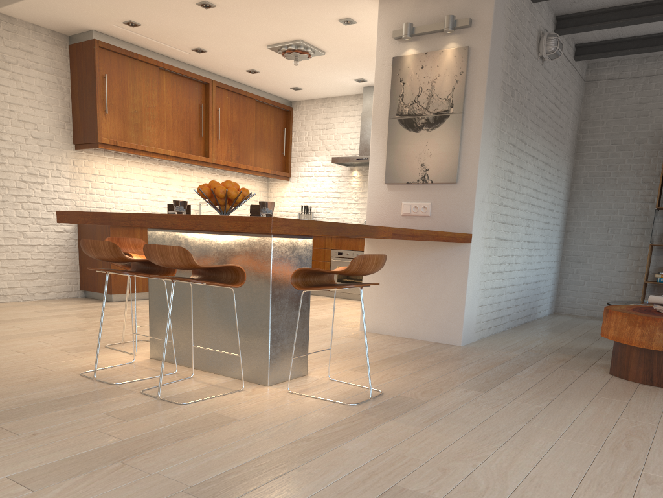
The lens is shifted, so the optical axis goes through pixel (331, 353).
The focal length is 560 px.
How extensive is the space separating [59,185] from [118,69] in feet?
4.63

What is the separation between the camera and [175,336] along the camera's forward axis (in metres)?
3.57

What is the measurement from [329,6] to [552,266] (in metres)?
3.91

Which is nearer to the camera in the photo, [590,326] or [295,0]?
[295,0]

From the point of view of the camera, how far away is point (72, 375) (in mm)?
3218

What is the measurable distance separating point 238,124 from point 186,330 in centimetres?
520

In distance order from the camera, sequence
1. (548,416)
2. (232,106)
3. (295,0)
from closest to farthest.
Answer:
(548,416)
(295,0)
(232,106)

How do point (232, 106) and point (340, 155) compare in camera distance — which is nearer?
point (232, 106)

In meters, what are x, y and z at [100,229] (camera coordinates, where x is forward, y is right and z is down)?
(6.24, -2.55, -1.38)

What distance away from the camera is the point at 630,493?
2.02 m

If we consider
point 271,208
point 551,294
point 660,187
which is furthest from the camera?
point 551,294

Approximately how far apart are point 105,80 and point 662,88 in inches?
244

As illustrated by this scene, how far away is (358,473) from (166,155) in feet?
19.3

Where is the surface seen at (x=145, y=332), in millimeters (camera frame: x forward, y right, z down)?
(4623, -1525, -175)

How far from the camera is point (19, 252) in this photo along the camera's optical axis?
597 cm

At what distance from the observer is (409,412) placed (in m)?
2.83

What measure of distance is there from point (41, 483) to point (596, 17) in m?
6.09

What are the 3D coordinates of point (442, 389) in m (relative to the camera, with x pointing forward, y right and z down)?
(3.31, 0.65, 0.21)

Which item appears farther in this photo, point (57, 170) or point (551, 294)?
point (551, 294)

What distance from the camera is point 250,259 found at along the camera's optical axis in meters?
3.12

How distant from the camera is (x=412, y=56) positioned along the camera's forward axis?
4.57m

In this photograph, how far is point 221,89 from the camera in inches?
291

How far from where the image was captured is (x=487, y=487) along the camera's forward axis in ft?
6.58
